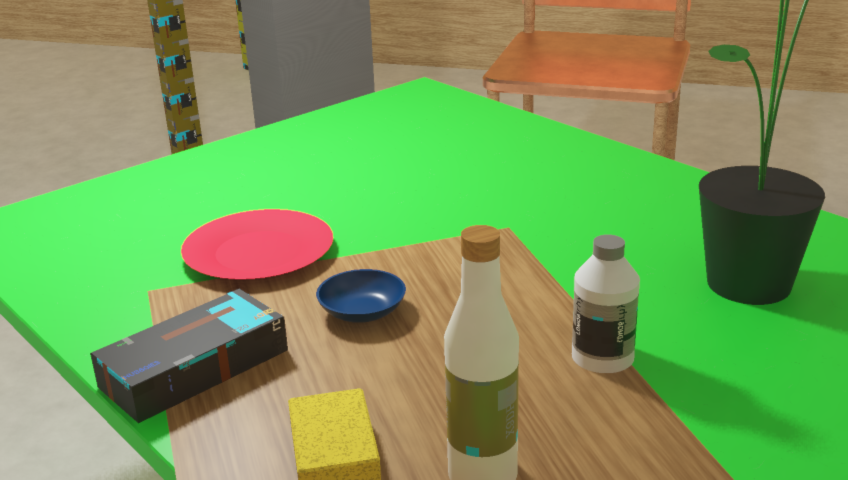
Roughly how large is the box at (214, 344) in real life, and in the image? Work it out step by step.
True size ≈ 18.7 cm
Endpoints: (103, 392), (281, 316)
Size in pixels = √((281 - 103)² + (392 - 316)²) = 194 px
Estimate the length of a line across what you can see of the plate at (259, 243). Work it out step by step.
True size ≈ 18.3 cm
Endpoints: (181, 251), (332, 236)
Size in pixels = √((332 - 181)² + (251 - 236)²) = 152 px
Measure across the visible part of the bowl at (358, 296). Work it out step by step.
True size ≈ 9.6 cm
Endpoints: (316, 296), (403, 296)
Size in pixels = 403 - 316 = 87 px
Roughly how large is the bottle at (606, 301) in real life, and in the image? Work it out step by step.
True size ≈ 13.8 cm
Endpoints: (603, 372), (609, 235)
Size in pixels = √((609 - 603)² + (372 - 235)²) = 137 px
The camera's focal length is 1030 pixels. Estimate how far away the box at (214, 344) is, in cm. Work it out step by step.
Distance = focal length × true size / size in pixels = 1030 × 18.7 / 194 = 99.3 cm
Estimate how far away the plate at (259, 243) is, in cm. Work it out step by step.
Distance = focal length × true size / size in pixels = 1030 × 18.3 / 152 = 124.0 cm
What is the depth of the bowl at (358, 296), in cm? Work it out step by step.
Distance = focal length × true size / size in pixels = 1030 × 9.6 / 87 = 113.7 cm
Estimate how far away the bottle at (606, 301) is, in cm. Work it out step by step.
Distance = focal length × true size / size in pixels = 1030 × 13.8 / 137 = 103.8 cm
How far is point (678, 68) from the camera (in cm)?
235.3
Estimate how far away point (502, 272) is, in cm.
120.0
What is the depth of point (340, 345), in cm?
107.3
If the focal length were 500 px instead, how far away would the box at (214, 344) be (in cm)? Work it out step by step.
Distance = focal length × true size / size in pixels = 500 × 18.7 / 194 = 48.2 cm
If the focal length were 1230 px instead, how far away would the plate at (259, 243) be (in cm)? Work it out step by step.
Distance = focal length × true size / size in pixels = 1230 × 18.3 / 152 = 148.1 cm
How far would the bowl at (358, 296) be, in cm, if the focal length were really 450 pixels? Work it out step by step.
Distance = focal length × true size / size in pixels = 450 × 9.6 / 87 = 49.7 cm
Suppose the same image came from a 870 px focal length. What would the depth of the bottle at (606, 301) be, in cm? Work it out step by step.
Distance = focal length × true size / size in pixels = 870 × 13.8 / 137 = 87.6 cm
